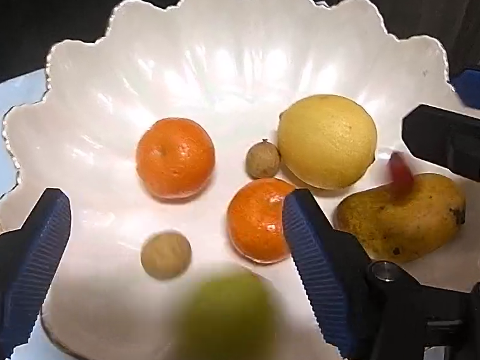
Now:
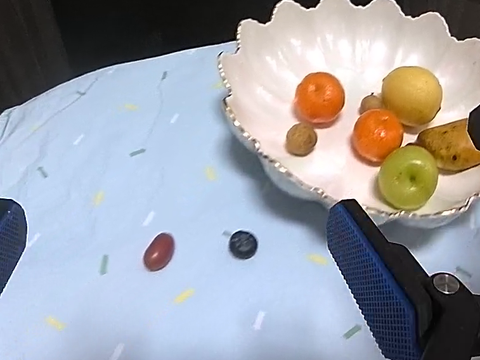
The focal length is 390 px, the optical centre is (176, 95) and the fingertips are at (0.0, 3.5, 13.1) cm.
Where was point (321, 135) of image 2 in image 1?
[179, 216]
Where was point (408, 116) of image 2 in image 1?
[321, 178]
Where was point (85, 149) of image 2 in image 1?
out of view
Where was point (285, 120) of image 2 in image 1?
[123, 192]
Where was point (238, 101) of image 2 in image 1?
[38, 178]
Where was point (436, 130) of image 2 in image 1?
[367, 197]
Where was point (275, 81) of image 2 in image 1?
[113, 127]
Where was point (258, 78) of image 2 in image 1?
[83, 127]
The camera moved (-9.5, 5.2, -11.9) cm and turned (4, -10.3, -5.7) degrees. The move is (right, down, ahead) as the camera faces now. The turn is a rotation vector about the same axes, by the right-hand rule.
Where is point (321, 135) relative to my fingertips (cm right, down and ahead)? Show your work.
Match in image 1: (179, 216)
Lens distortion: small
Corrected for the turn = (179, 216) rotated by (-4, 10.3, 5.7) degrees = (237, 252)
Disparity in y = 252 - 135 = 117 px
Pixels from centre = 252 - 95 = 157 px
Depth = (focal length * move down - pixels from centre * move ahead) / disparity = (390 * 5.2 - 157 * (-11.9)) / 117 = (2028 - (-1868.3)) / 117 = 3896.3 / 117 = 33.3 cm
Right of the camera ~ 13.0 cm
Down from the camera ~ 3.7 cm
From the fingertips = (right, down, depth) - fingertips = (13.0, 3.7, 33.3) - (0.0, 3.5, 13.1) = (13.0, 0.2, 20.2) cm
Would the fingertips close on that exact spot? no
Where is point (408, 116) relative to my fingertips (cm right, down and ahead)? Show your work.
Match in image 1: (321, 178)
Lens distortion: large, but it mostly cancels out here
Corrected for the turn = (321, 178) rotated by (-4, 10.3, 5.7) degrees = (400, 235)
Disparity in y = 235 - 116 = 119 px
Pixels from centre = 235 - 95 = 140 px
Depth = (focal length * move down - pixels from centre * move ahead) / disparity = (390 * 5.2 - 140 * (-11.9)) / 119 = (2028 - (-1666)) / 119 = 3694 / 119 = 31.0 cm
Right of the camera ~ 21.0 cm
Down from the camera ~ 1.9 cm
From the fingertips = (right, down, depth) - fingertips = (21.0, 1.9, 31.0) - (0.0, 3.5, 13.1) = (21.0, -1.6, 17.9) cm
Would the fingertips close on that exact spot? no
